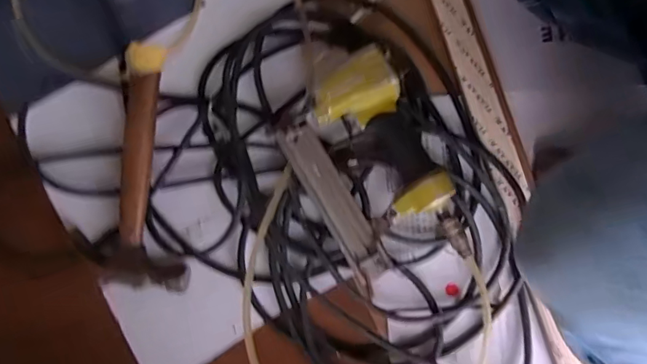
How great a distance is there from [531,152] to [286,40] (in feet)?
1.13

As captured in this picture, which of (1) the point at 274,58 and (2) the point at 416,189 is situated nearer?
(2) the point at 416,189

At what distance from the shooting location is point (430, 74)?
25.31 inches

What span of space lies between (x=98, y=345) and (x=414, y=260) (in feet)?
1.39

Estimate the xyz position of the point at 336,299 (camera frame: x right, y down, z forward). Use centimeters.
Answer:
(1.7, 15.6, 65.2)

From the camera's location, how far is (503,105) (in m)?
0.63

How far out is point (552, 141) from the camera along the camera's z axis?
2.043 ft

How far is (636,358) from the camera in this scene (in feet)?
0.77

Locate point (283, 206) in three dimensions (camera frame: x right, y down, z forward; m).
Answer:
(-0.048, 0.030, 0.597)

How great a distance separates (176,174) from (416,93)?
0.32m

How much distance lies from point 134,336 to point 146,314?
2.9 cm

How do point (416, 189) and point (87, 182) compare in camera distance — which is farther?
point (87, 182)

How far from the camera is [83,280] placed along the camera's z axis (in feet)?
2.11

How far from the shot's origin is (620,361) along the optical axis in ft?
0.78

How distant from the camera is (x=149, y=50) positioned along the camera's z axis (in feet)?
1.92

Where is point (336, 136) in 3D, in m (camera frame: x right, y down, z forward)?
(0.016, -0.057, 0.616)

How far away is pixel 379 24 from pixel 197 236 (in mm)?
366

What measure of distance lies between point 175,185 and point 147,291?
0.14m

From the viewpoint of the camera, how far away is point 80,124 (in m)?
0.64

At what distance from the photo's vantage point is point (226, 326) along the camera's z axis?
608 mm
